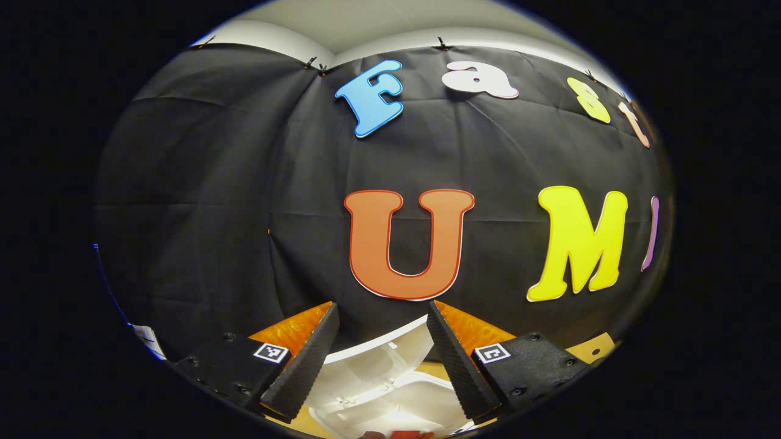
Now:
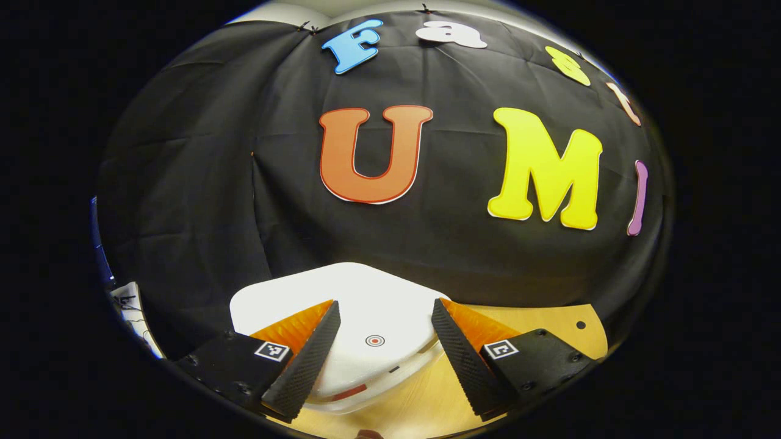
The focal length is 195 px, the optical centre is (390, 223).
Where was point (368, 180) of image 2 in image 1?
[406, 278]
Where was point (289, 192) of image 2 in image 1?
[315, 280]
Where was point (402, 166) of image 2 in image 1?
[443, 265]
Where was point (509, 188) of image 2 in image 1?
[549, 274]
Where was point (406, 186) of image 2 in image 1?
[446, 285]
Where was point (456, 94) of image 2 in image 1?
[496, 172]
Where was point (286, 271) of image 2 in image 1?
hidden
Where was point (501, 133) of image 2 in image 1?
[545, 219]
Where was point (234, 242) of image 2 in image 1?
[256, 323]
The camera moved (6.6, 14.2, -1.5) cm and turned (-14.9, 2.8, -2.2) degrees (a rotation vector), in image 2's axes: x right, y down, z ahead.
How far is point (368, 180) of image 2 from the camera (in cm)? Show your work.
Match in image 1: (406, 278)
Lens distortion: too large to triangulate
Depth by eye ≈ 46.6 cm
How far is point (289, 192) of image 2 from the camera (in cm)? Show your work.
Match in image 1: (315, 280)
Lens distortion: too large to triangulate
Depth by eye ≈ 51.6 cm
